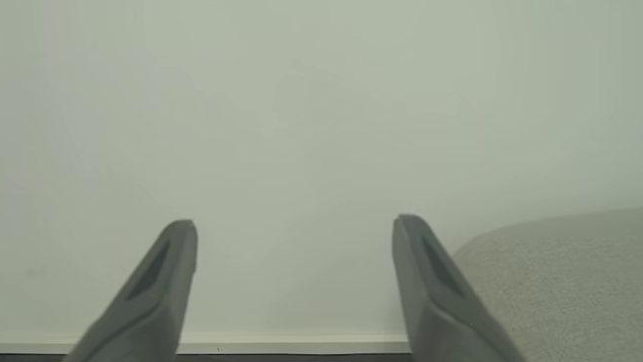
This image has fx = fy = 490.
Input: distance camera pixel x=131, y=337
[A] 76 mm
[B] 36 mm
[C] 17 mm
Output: [A] 76 mm
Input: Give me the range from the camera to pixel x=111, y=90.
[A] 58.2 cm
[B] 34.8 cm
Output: [A] 58.2 cm
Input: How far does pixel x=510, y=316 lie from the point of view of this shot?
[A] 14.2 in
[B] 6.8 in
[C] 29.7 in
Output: [A] 14.2 in
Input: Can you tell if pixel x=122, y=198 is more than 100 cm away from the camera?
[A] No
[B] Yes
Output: [A] No
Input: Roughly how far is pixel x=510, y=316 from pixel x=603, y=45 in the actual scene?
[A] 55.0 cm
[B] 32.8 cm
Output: [B] 32.8 cm
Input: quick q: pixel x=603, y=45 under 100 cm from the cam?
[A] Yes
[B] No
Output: [A] Yes
